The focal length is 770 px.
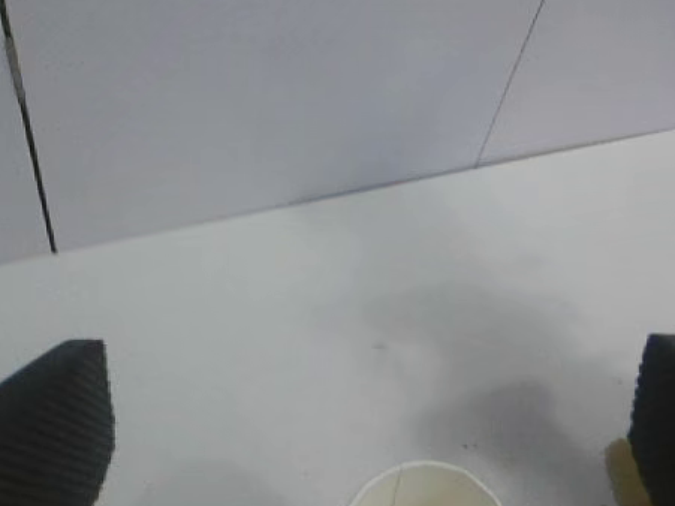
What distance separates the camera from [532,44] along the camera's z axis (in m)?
0.625

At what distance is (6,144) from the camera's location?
0.515 m

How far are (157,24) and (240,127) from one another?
11.0 cm

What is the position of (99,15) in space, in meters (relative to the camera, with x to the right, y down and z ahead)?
(-0.142, -0.143, 0.467)

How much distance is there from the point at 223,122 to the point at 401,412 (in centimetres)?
24.6

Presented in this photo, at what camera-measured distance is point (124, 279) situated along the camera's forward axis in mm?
619

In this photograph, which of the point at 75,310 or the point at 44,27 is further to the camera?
the point at 75,310

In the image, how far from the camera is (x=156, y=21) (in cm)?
48.4

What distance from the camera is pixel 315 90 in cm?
57.5

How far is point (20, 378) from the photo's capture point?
4.21 inches

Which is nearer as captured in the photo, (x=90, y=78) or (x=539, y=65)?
(x=90, y=78)

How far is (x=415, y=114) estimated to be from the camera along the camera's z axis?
635 millimetres

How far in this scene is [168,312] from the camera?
1.975 feet

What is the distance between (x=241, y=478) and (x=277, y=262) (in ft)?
0.610

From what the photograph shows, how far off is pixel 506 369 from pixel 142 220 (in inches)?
11.85

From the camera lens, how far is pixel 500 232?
0.686m

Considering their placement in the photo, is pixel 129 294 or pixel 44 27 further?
pixel 129 294

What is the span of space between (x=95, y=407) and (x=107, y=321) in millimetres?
491

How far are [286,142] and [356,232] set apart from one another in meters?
0.113

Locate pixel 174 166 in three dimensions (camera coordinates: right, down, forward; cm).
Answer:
(-12.1, -6.4, 57.9)

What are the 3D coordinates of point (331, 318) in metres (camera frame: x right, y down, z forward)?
(-0.004, 0.051, 0.611)
